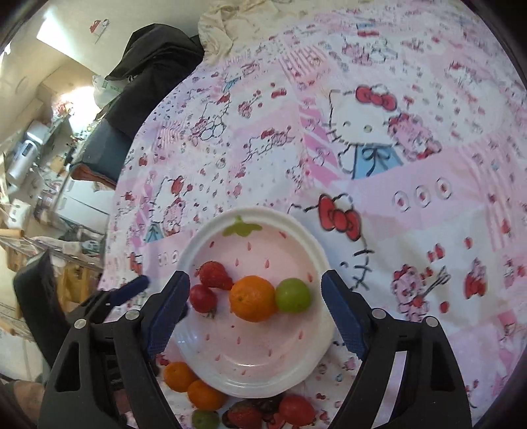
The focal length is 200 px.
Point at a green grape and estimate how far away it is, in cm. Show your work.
Position in the image: (292, 295)
Opposite edges: (274, 295), (312, 295)
Size in the image = 312 - 274 = 38 px
Real size ≈ 3.2 cm
Distance = focal length × real size / size in the image = 200 × 3.2 / 38 = 16.8 cm
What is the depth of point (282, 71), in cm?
29.5
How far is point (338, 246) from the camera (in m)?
0.163
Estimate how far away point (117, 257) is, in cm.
34.6
